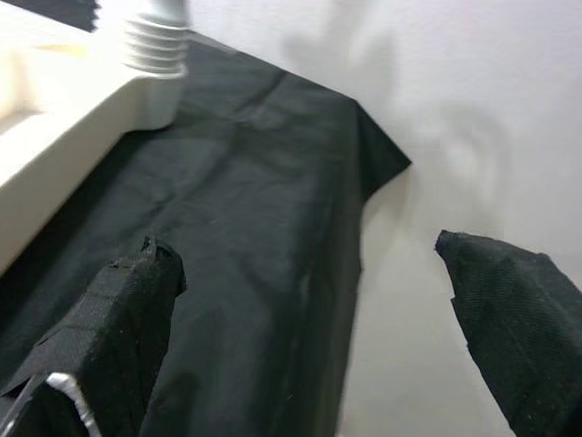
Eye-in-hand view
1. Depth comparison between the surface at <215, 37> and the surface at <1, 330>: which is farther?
the surface at <215, 37>
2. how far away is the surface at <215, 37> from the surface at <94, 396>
51.8 cm
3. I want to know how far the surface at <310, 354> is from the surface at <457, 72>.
41.6 cm
